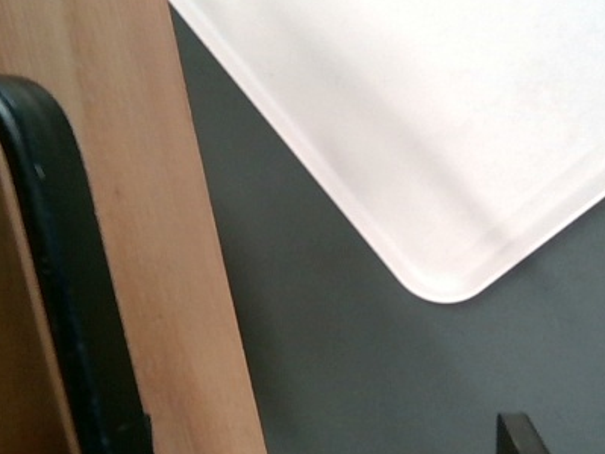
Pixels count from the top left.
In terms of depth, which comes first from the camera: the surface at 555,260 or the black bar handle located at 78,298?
The black bar handle located at 78,298.
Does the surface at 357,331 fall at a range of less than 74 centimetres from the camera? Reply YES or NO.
YES.
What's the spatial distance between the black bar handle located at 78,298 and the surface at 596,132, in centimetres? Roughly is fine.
29 centimetres.
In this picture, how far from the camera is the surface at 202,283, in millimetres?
205 millimetres.
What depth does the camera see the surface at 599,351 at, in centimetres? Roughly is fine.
33 centimetres.
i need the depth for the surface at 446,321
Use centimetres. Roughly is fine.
36 centimetres.
